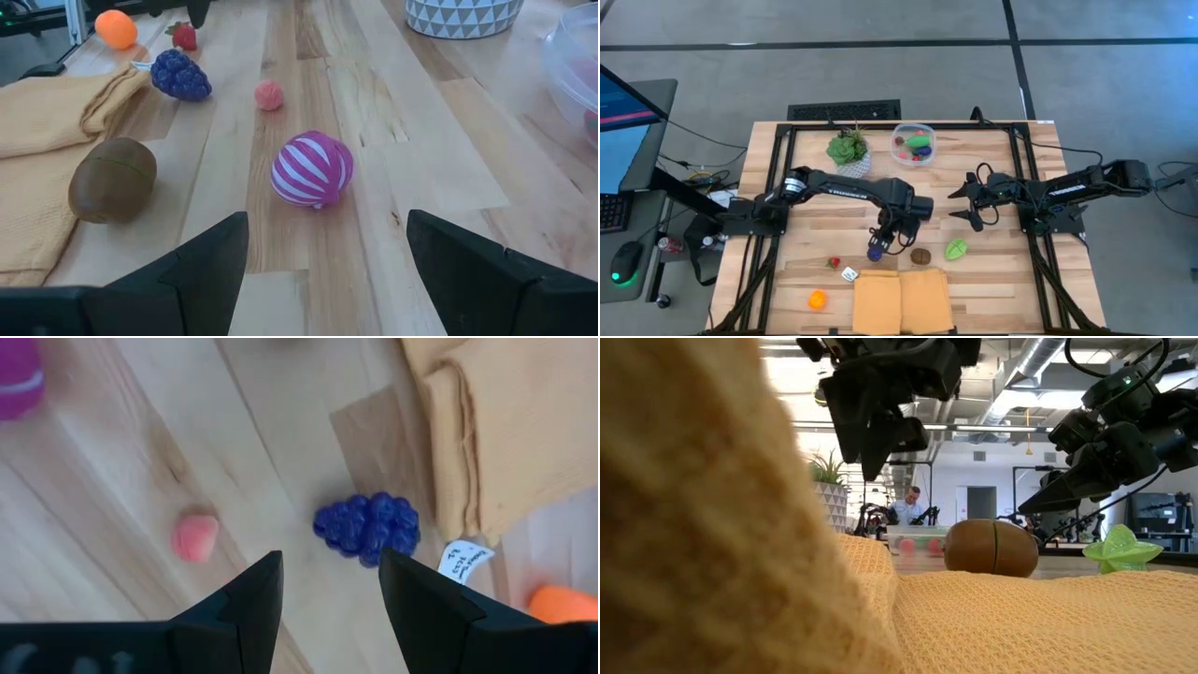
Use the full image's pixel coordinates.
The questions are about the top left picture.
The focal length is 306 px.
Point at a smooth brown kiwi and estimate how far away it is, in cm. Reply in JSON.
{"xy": [112, 179], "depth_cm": 20.2}
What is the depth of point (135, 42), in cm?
48.2
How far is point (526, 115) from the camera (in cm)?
24.5
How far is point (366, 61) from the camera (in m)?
0.340
